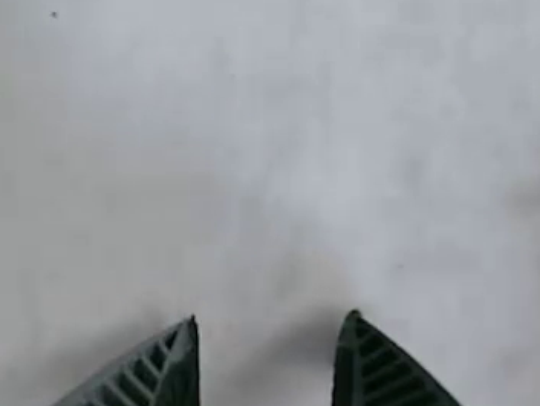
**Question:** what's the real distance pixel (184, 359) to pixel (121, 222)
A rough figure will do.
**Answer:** 3 cm

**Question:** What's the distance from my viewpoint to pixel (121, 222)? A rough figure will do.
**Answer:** 13 cm

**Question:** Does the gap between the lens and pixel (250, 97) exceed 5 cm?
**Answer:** yes

